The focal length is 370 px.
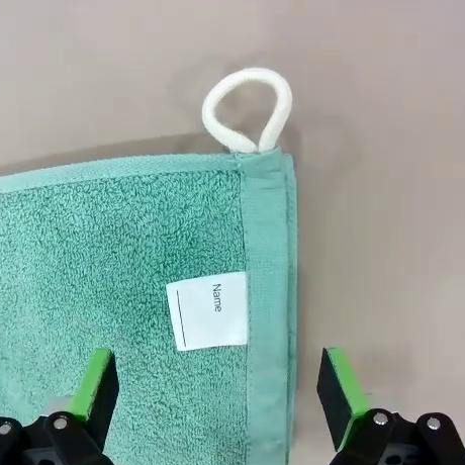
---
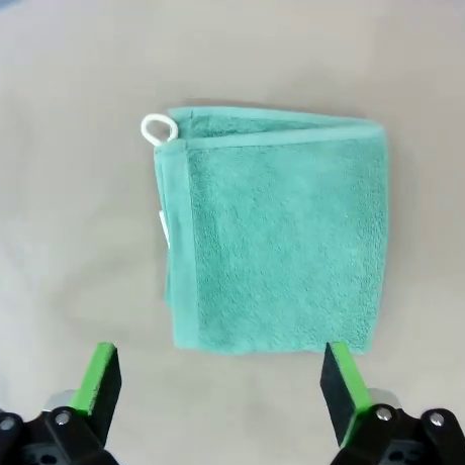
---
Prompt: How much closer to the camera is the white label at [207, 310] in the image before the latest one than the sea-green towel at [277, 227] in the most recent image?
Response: 12.7 centimeters

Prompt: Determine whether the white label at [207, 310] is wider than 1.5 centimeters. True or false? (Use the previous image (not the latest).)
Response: True

